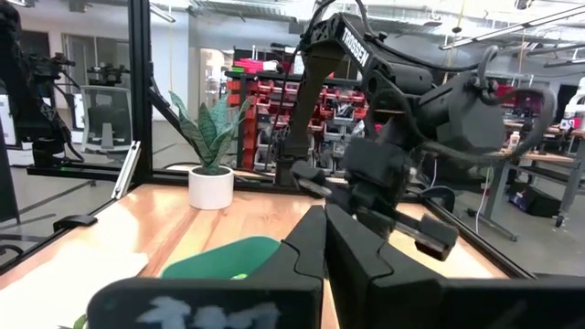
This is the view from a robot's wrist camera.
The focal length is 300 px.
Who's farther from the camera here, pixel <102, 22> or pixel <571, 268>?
pixel <102, 22>
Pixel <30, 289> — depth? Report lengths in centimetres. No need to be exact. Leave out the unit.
34
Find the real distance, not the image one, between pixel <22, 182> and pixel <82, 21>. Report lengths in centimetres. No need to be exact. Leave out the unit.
268
